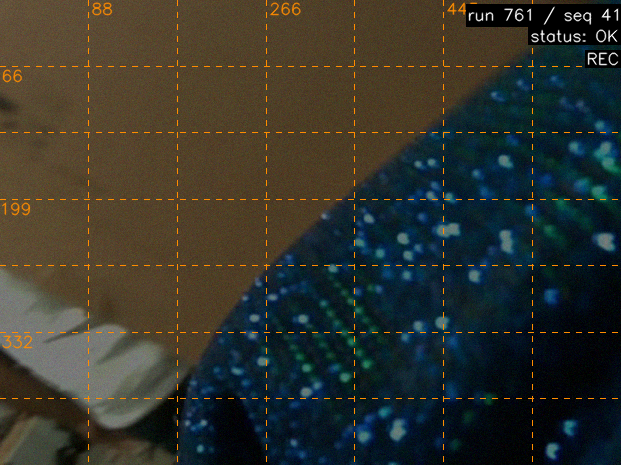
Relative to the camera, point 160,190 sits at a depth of 90.7 cm.
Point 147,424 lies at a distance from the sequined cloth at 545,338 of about 114.8 cm.
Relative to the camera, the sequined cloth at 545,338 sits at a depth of 7.0 cm.
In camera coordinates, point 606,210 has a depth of 7.0 cm.
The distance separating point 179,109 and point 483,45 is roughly 42.8 cm.
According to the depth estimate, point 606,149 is 7.1 cm from the camera.
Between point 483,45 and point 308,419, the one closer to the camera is point 308,419.
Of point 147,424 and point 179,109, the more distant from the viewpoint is point 147,424.
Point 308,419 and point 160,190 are 87.0 cm apart.
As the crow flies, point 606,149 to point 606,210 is 0.7 cm.
